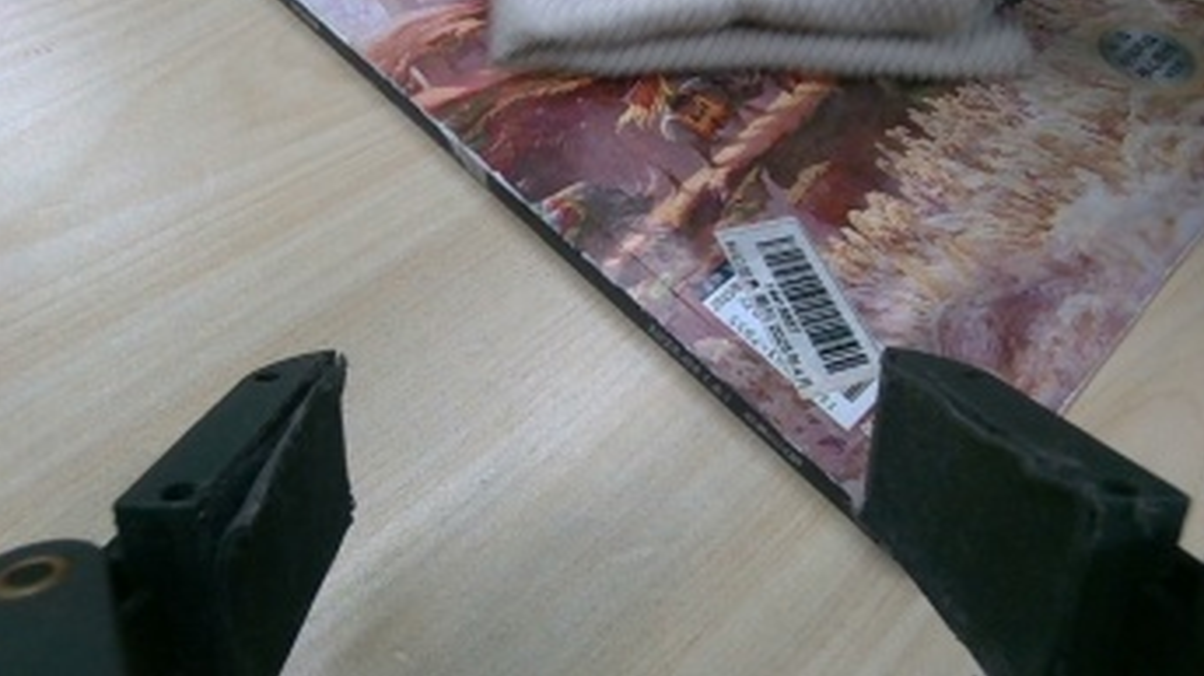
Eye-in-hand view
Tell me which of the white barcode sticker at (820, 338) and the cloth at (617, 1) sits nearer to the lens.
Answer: When the white barcode sticker at (820, 338) and the cloth at (617, 1) are compared by distance to the camera, the closer is the white barcode sticker.
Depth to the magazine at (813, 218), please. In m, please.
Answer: Along the camera's viewing axis, the magazine at (813, 218) is 0.162 m out.
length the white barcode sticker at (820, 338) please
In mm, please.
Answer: The length of the white barcode sticker at (820, 338) is about 38 mm.
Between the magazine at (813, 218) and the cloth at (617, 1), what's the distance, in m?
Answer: From the magazine at (813, 218) to the cloth at (617, 1) it is 0.068 m.
